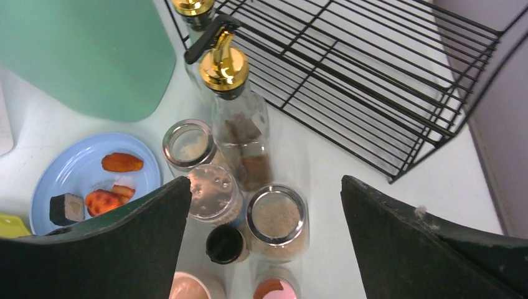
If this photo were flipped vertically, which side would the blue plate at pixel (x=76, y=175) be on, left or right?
left
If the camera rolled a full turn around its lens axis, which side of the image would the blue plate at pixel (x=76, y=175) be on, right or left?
left
